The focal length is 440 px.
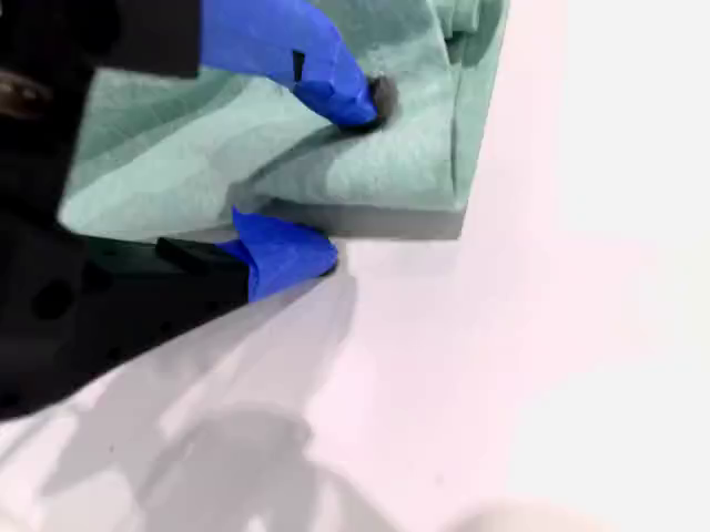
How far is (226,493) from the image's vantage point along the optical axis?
0.477ft

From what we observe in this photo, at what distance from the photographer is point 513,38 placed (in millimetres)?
150

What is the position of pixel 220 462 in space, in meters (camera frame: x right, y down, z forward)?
(-0.048, 0.066, 0.150)

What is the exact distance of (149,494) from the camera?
0.522 feet

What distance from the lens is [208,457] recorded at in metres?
0.153

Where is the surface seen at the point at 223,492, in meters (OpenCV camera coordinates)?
(-0.045, 0.075, 0.146)

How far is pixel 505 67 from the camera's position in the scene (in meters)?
0.148

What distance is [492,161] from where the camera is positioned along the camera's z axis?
0.140 m

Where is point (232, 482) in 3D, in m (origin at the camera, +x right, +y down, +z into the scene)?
(-0.042, 0.071, 0.146)

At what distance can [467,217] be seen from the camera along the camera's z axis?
0.454ft

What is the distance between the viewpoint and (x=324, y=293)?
0.152m

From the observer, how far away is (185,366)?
0.557 ft
